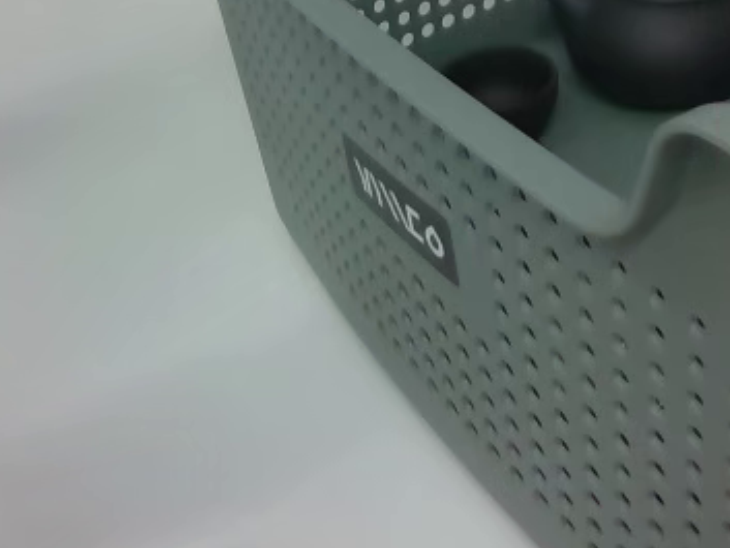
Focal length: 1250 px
Input: I'd like the distance from the camera to the spot at pixel (724, 414).
1: 74.9 centimeters
2: 35.2 centimeters
3: 51.3 centimeters
4: 24.1 centimeters
Output: 4
Input: How far away from the viewer does the spot at pixel (385, 247) sit?
1: 35.8 centimeters
2: 65.0 centimeters
Output: 1
Input: Tell me the distance from the viewpoint to the small dark teacup at pixel (501, 85).
1: 19.0 centimeters
2: 11.6 centimeters
3: 31.1 centimeters
4: 51.0 centimeters
Output: 4
Input: camera distance: the spot at pixel (129, 7) less than the dark teapot at pixel (683, 15)?
1: Yes
2: No
Output: 2
Input: Give the depth of the storage bin at pixel (497, 327) relative to the camera.
1: 31.0 centimeters
2: 16.8 centimeters
Output: 1
Input: Distance between the storage bin at pixel (497, 327) and the dark teapot at pixel (683, 15) please
1: 22.5 centimeters
2: 98.4 centimeters
3: 10.7 centimeters
4: 47.0 centimeters
Output: 1
